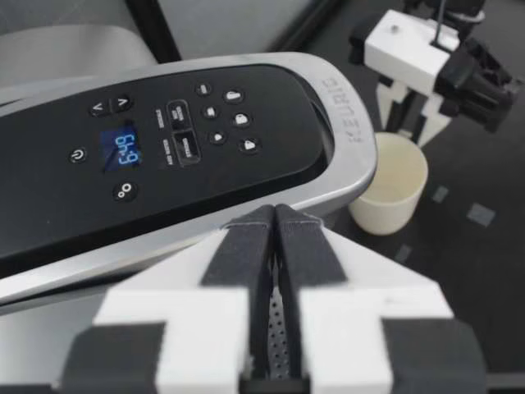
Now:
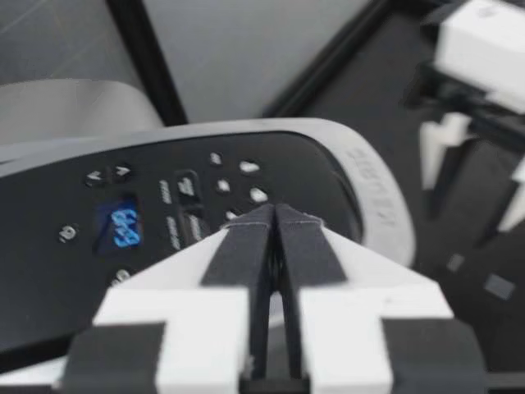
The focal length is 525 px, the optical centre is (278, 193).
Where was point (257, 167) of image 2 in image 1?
[240, 96]
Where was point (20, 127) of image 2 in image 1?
[31, 68]
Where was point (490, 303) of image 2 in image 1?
[473, 230]
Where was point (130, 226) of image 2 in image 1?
[130, 147]
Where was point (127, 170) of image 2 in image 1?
[126, 101]
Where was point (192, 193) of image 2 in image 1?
[183, 119]
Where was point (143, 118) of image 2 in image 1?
[139, 58]
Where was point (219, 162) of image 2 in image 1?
[207, 92]
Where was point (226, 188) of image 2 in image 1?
[213, 114]
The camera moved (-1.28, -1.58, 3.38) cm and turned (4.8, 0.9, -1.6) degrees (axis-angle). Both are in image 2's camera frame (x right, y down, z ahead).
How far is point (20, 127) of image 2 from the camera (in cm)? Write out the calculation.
In image 1: (31, 68)
Lens distortion: small
With the camera's turn undone = (31, 68) rotated by (-4.8, -0.9, 1.6) degrees = (28, 106)
Disparity in y = 106 - 127 = -21 px
Pixels from centre = 106 - 193 = -87 px
Depth = (focal length * move down - pixels from centre * move ahead) / disparity = (525 * (-1.58) - (-87) * 3.38) / (-21) = (-829.5 - (-294.06)) / (-21) = -535.44 / (-21) = 25.5 cm
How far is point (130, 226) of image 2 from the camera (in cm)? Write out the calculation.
In image 1: (130, 147)
Lens distortion: small
With the camera's turn undone = (130, 147) rotated by (-4.8, -0.9, 1.6) degrees = (122, 187)
Disparity in y = 187 - 226 = -39 px
Pixels from centre = 187 - 193 = -6 px
Depth = (focal length * move down - pixels from centre * move ahead) / disparity = (525 * (-1.58) - (-6) * 3.38) / (-39) = (-829.5 - (-20.28)) / (-39) = -809.22 / (-39) = 20.7 cm
